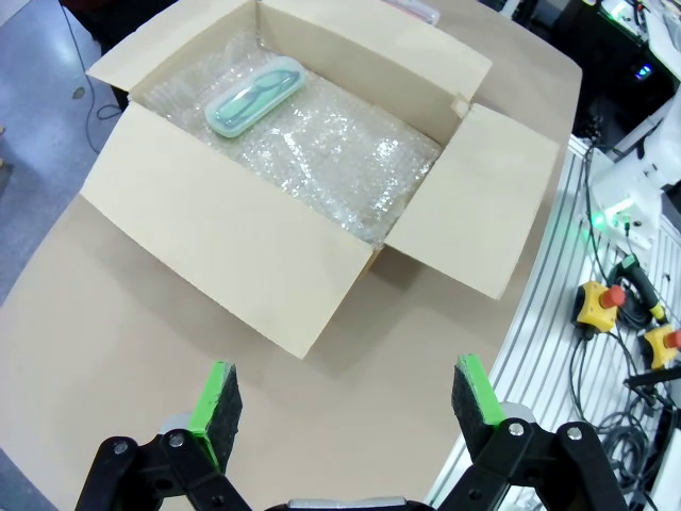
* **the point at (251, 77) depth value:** 51 centimetres.
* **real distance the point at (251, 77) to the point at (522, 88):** 50 centimetres.
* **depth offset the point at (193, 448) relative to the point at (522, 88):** -55 centimetres.
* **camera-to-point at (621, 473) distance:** 56 centimetres.
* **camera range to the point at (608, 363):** 64 centimetres.
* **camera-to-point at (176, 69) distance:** 44 centimetres.
